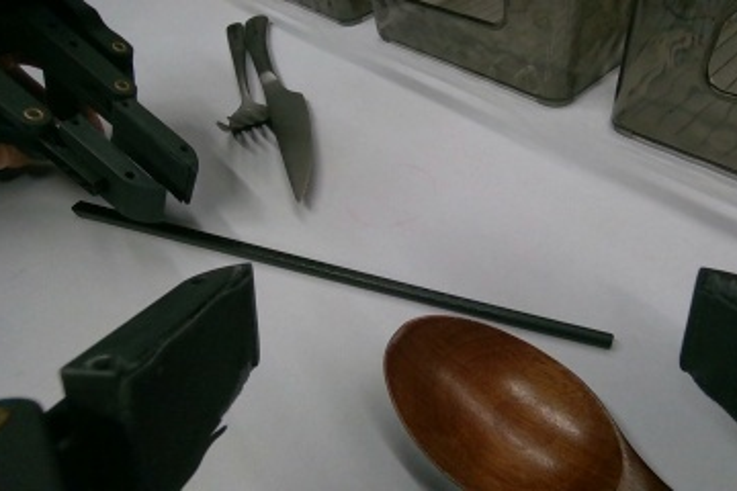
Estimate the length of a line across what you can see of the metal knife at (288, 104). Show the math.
Actual span ~ 2.0 cm
Edge pixels: (268, 111), (303, 100)
Span in the image = sqrt((303 - 268)**2 + (111 - 100)**2) = 37 px
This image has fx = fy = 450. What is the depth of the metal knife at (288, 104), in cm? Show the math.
Depth = focal length * actual span / span in the image = 450 * 2.0 / 37 = 24.3 cm
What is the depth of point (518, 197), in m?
0.178
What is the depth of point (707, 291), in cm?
7.6
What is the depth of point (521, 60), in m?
0.215
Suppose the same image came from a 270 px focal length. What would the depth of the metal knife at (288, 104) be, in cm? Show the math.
Depth = focal length * actual span / span in the image = 270 * 2.0 / 37 = 14.6 cm
